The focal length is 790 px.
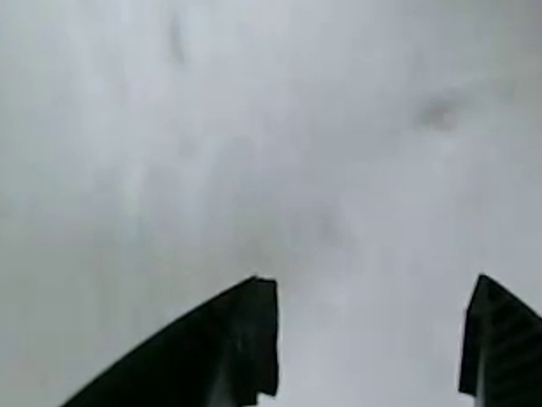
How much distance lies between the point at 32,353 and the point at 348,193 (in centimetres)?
9.5

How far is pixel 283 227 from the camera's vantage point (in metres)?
0.202

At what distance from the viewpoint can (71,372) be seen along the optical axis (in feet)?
0.699

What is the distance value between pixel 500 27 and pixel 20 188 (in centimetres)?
13.6

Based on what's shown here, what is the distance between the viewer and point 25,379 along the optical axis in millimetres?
216

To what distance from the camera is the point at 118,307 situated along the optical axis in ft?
0.695

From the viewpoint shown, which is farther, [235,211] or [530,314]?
[235,211]

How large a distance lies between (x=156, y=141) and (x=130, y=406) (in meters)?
0.120

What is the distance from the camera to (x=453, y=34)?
197 millimetres

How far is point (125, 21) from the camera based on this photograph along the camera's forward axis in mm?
222

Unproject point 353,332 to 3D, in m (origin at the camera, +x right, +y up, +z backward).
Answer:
(0.020, -0.032, -0.194)

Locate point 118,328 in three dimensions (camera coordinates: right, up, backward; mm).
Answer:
(-40, -33, -211)

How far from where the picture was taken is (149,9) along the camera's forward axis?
221 mm

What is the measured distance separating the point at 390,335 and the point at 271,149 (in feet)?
0.185

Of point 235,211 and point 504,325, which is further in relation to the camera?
point 235,211

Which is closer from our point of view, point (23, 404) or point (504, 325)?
point (504, 325)

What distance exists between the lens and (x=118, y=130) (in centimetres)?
21.9

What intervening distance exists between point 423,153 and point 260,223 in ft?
0.149

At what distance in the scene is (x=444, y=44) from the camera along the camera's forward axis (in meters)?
0.197

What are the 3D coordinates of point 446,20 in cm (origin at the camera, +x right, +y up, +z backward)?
(4.4, 4.6, -19.8)

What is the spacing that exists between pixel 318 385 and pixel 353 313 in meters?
0.020
